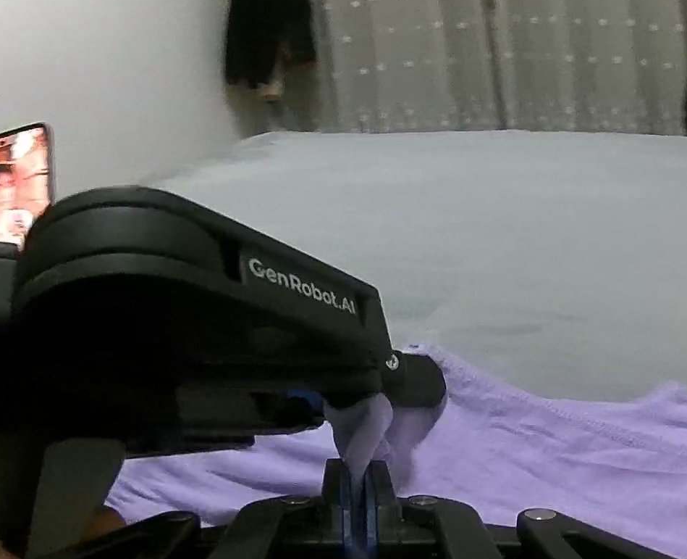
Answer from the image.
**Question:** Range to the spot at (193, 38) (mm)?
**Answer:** 2441

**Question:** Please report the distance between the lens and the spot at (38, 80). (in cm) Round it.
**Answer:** 170

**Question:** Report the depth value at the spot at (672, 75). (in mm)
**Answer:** 2032

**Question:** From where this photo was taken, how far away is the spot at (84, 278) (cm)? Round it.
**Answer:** 8

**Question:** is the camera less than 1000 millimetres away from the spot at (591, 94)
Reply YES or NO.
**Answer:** NO

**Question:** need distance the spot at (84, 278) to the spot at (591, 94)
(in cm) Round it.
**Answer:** 262

